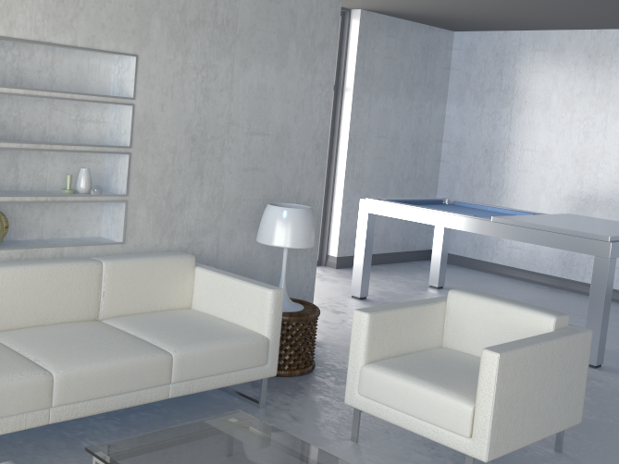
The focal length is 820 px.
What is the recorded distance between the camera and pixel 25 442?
3381 mm

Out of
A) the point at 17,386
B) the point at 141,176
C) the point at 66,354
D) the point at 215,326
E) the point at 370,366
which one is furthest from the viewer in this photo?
the point at 141,176

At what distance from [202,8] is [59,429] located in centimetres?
229

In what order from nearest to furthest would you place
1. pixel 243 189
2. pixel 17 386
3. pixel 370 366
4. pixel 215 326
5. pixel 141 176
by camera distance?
pixel 17 386 → pixel 370 366 → pixel 215 326 → pixel 141 176 → pixel 243 189

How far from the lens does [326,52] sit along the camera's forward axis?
202 inches

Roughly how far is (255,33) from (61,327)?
6.65 feet

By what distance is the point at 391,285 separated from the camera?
7.48m

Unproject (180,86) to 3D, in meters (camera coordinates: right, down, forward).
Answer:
(-0.69, -0.79, 4.38)

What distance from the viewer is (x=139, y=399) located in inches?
137

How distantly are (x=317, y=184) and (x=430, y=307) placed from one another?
5.04 ft

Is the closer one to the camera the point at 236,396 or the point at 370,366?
the point at 370,366

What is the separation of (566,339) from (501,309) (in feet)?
1.17

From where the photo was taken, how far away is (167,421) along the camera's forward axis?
3.76 m

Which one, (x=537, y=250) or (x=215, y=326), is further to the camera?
(x=537, y=250)

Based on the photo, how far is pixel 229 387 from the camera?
14.1ft

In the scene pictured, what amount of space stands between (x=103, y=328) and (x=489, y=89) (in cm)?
586

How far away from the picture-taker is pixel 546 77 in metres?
8.10

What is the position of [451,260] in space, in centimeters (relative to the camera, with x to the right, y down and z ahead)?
(154, 30, 894)

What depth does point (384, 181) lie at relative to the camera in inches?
329

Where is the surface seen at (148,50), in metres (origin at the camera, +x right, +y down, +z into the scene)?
(-0.83, -0.94, 4.19)

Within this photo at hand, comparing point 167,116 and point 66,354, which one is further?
point 167,116

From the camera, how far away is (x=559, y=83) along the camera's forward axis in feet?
26.2

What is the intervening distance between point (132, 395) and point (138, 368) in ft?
0.40
